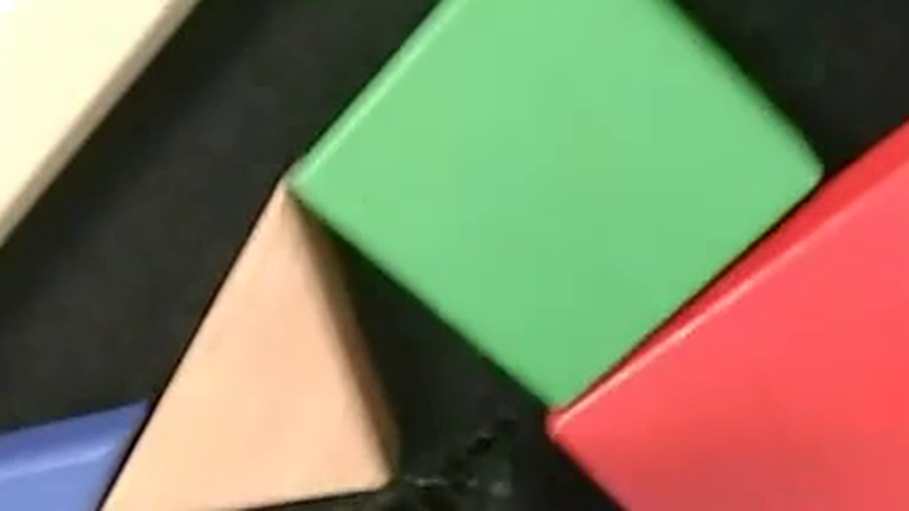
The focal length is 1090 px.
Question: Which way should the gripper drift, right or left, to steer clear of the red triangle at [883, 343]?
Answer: left

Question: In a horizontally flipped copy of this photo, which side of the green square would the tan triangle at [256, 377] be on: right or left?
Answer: right

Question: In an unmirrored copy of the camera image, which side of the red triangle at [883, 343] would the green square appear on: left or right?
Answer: left

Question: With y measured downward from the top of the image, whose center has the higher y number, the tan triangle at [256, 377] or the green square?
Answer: the tan triangle

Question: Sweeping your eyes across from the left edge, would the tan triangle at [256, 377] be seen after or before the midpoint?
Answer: before

